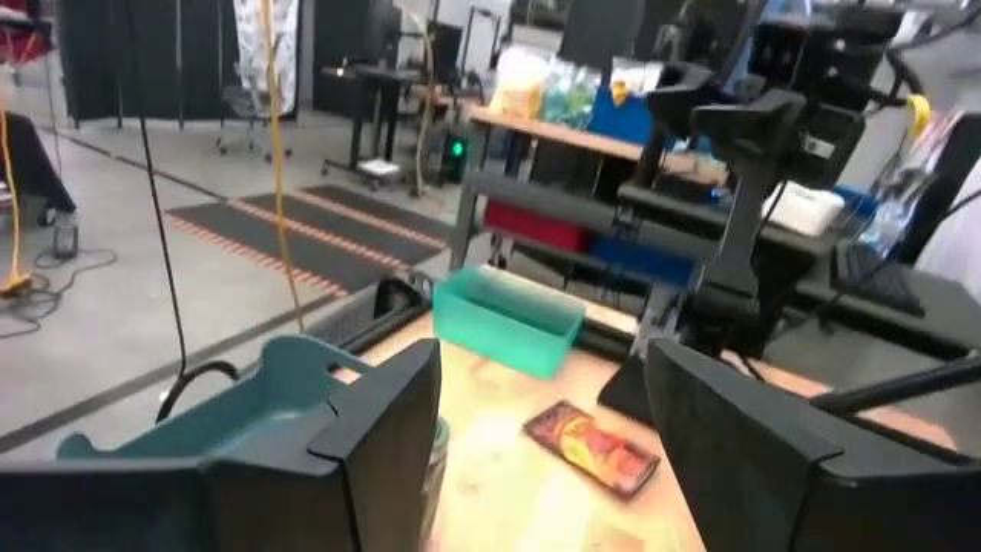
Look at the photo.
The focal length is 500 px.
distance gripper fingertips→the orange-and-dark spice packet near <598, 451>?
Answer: Around 42.6 cm, I'd say.
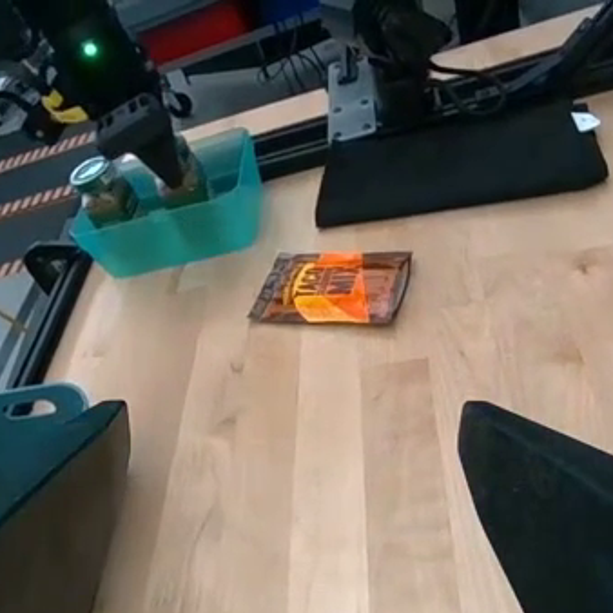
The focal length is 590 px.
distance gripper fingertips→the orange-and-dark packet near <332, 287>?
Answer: Around 37.9 cm, I'd say.
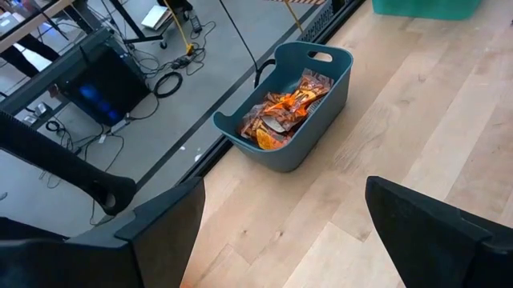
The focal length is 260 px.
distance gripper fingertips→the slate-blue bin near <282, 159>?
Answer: Around 23.7 cm, I'd say.
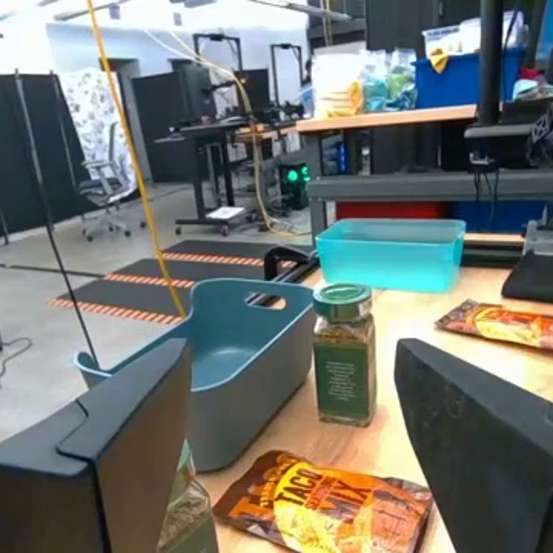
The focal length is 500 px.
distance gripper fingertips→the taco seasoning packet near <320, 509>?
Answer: Around 22.6 cm, I'd say.
